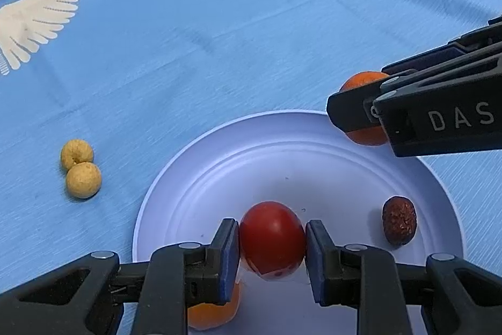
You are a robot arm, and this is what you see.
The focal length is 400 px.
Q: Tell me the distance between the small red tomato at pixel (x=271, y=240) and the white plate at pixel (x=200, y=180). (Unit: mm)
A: It's about 139mm.
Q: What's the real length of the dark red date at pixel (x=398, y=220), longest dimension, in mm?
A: 32mm or so.
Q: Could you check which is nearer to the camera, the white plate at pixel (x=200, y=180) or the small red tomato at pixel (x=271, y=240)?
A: The small red tomato is nearer the lens.
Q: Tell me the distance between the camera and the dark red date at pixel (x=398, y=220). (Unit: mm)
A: Roughly 240mm.
